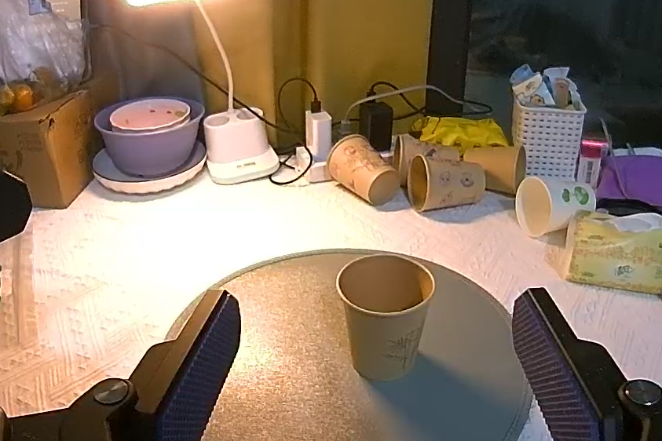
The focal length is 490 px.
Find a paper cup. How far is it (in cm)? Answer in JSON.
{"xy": [384, 292], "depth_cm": 37.7}
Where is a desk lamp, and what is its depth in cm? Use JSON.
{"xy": [240, 154], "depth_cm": 68.7}
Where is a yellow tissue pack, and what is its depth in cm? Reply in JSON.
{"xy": [638, 256], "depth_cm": 43.4}
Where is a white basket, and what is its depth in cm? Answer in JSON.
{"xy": [550, 133], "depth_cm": 64.5}
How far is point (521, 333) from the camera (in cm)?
10.7
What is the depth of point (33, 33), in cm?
54.3
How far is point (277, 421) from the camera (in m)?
0.315
